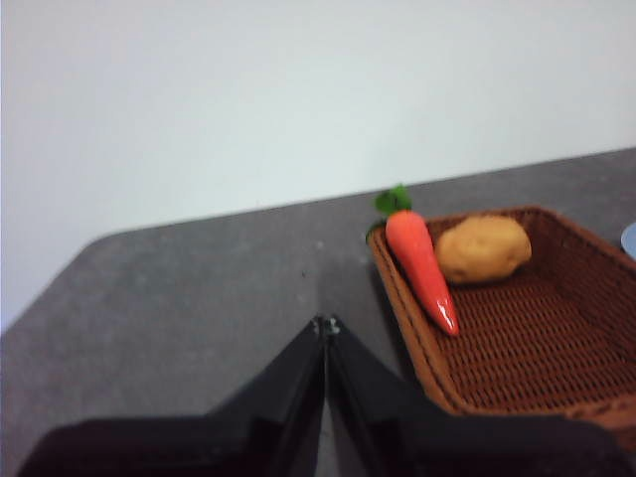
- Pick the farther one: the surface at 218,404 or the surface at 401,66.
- The surface at 401,66.
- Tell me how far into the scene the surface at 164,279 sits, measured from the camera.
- About 56.7 centimetres.
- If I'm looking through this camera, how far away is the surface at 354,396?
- About 8.5 centimetres.
